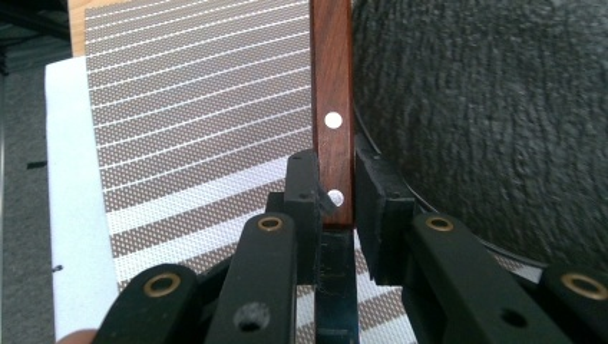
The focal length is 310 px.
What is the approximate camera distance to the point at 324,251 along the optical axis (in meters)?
0.094

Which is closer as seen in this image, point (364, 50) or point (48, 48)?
point (364, 50)

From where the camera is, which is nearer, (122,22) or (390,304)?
(390,304)

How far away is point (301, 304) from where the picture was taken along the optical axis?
0.129 metres

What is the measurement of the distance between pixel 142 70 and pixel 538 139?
0.730 feet

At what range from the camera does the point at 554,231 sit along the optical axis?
138 mm

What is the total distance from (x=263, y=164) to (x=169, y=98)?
0.068 meters

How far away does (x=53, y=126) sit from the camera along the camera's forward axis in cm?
17.0

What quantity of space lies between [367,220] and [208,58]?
0.491 ft

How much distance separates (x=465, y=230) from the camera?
71 mm

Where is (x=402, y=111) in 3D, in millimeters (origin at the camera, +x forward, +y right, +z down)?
(158, 50, -31)

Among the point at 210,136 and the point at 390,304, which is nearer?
the point at 390,304

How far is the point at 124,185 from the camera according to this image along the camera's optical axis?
0.158m

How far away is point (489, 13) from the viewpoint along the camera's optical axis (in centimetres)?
18.8

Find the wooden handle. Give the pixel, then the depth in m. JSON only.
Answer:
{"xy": [331, 113], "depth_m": 0.103}

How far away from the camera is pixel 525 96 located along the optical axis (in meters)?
0.170

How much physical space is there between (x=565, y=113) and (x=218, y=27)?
206 mm

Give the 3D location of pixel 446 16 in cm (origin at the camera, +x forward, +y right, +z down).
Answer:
(18.5, 8.5, -9.4)
